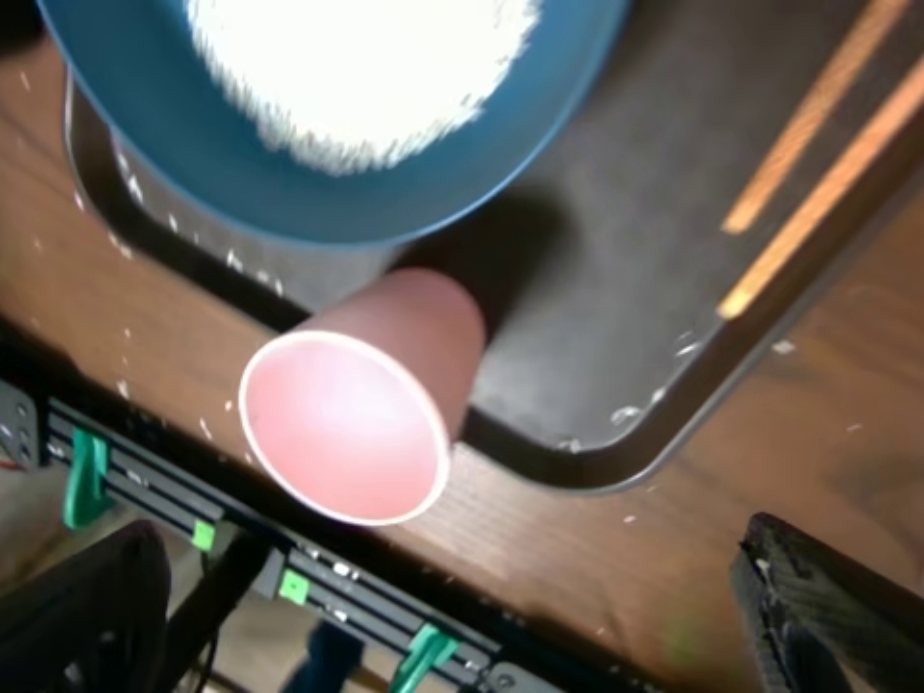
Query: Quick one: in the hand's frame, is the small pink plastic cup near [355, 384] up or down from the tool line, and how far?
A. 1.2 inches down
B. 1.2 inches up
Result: A
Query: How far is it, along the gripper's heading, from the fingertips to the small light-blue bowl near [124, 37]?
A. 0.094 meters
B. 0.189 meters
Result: B
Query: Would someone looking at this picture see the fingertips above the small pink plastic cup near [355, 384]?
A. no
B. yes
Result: A
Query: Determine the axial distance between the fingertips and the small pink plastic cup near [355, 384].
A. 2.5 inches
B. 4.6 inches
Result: B
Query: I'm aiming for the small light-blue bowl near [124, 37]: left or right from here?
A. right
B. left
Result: B
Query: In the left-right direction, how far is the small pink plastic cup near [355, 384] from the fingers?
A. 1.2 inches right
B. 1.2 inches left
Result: B
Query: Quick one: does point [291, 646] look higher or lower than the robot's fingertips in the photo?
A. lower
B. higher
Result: A
